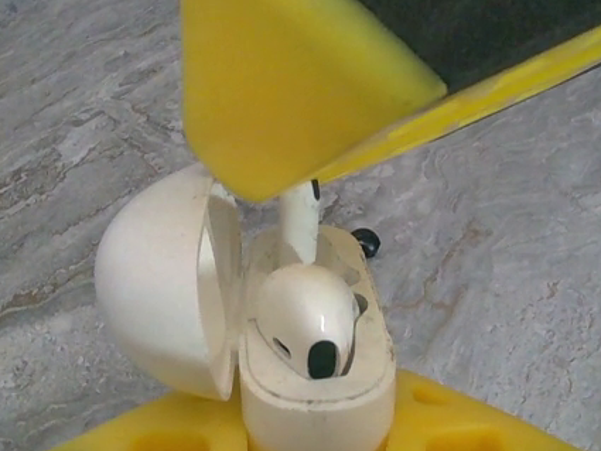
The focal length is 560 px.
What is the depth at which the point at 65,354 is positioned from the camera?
0.896ft

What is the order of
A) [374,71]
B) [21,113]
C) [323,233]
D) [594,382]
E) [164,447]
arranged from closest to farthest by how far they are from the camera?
[374,71]
[164,447]
[323,233]
[594,382]
[21,113]

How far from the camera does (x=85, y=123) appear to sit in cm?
41.5

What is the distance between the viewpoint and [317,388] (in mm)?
65

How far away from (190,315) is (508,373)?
0.209 m

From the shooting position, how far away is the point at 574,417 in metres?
0.221

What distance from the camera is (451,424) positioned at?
70mm

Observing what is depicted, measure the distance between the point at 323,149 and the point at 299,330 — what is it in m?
0.022

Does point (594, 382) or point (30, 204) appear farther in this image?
point (30, 204)

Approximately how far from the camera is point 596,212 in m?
0.293

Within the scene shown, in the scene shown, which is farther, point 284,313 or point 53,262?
point 53,262

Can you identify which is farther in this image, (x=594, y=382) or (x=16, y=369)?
(x=16, y=369)

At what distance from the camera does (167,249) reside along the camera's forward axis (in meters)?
0.066

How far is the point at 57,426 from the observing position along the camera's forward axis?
0.247m

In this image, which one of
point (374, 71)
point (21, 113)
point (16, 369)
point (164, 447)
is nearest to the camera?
point (374, 71)

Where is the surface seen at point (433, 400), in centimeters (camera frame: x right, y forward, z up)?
(1.8, 7.6, -2.4)

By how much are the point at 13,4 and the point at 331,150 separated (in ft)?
2.225

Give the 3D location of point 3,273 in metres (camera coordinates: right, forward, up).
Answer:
(-0.168, 0.316, -0.027)

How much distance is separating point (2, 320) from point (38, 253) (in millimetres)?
45

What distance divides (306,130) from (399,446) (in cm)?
3.8

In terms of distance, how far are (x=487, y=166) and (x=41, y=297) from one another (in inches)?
10.34

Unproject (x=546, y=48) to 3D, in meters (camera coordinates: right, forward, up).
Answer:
(0.021, 0.046, 0.015)

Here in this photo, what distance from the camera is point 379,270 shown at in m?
0.285
